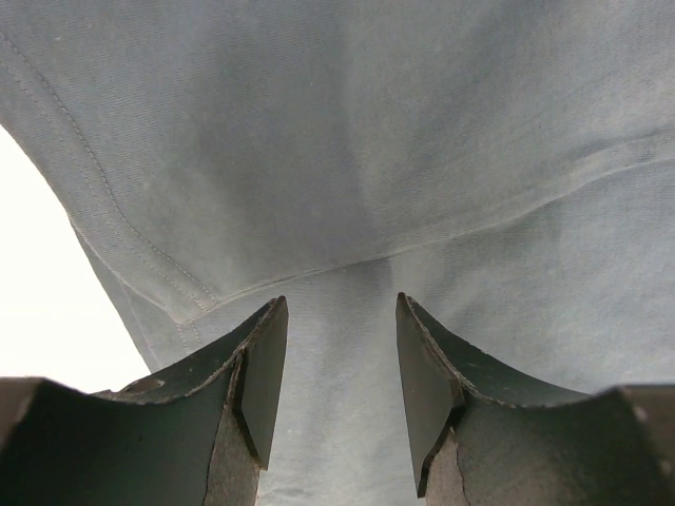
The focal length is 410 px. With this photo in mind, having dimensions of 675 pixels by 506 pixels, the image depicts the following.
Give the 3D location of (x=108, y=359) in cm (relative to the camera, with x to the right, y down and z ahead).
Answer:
(-11.0, 4.9, 19.1)

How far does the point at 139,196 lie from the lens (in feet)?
0.50

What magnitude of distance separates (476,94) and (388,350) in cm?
10.9

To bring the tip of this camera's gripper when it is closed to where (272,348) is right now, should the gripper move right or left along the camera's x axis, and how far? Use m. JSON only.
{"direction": "left", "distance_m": 0.018}

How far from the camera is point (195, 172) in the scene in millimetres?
149

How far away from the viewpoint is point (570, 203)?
0.15 meters

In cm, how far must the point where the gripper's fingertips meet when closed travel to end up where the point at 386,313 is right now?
3.2

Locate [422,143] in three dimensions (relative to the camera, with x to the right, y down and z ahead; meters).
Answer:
(0.027, -0.038, 0.142)

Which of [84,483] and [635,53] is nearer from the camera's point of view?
[84,483]

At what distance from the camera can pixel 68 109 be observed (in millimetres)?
140

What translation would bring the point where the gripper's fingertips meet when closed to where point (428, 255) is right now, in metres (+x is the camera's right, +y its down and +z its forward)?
(0.035, -0.018, 0.012)

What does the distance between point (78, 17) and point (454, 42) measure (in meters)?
0.12

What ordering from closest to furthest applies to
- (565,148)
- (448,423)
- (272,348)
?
(448,423)
(272,348)
(565,148)

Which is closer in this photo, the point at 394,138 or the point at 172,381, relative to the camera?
the point at 172,381

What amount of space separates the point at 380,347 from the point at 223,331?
0.07m

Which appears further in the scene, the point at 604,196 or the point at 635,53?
the point at 604,196

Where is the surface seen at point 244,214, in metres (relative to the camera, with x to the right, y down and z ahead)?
(-0.037, -0.015, 0.155)

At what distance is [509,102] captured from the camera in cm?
13.5

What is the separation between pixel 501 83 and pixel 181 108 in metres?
0.11

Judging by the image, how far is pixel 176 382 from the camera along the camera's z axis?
7.5 centimetres

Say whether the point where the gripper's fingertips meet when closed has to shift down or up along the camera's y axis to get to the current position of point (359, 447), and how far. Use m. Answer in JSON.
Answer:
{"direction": "down", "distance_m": 0.081}

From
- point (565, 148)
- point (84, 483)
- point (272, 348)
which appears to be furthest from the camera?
point (565, 148)

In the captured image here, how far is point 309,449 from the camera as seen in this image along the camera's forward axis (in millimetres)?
214

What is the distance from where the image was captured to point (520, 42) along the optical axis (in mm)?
127

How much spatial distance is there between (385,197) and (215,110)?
6.6 cm

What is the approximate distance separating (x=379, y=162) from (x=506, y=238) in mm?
57

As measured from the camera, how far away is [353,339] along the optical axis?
0.18 m
